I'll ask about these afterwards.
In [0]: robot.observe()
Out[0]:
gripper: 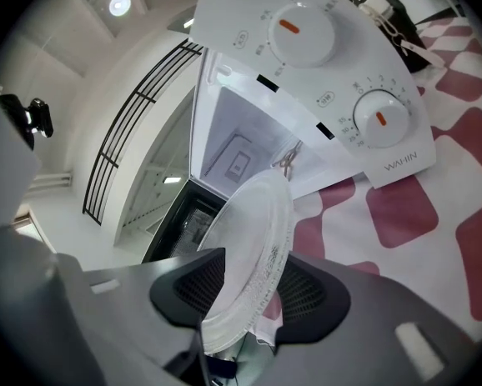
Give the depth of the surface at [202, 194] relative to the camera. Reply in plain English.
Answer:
In this image, the depth of the surface at [202, 194] is roughly 36.7 cm.
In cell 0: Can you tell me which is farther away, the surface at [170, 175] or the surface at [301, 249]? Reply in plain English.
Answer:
Of the surface at [170, 175] and the surface at [301, 249], the one with the larger depth is the surface at [170, 175].
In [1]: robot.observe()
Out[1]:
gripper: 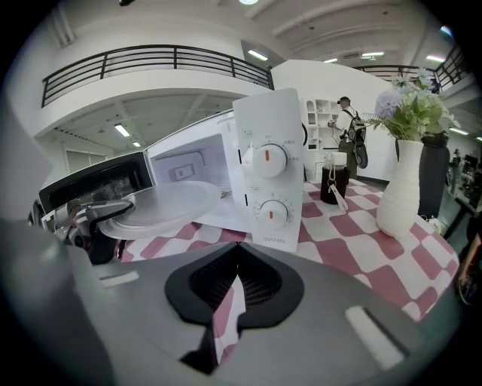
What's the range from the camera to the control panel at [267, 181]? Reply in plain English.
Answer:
The depth of the control panel at [267, 181] is 14.6 cm.
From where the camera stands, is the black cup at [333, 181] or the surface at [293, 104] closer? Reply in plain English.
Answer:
Of the black cup at [333, 181] and the surface at [293, 104], the camera is closer to the surface at [293, 104].
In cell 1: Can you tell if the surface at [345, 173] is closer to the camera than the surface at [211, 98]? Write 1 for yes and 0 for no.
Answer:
1
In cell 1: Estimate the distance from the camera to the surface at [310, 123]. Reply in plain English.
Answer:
In camera coordinates, the surface at [310, 123] has a depth of 219.4 cm.
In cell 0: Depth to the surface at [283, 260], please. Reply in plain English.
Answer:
The camera depth at the surface at [283, 260] is 7.1 cm.
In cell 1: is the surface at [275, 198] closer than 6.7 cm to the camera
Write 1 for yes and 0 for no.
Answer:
0
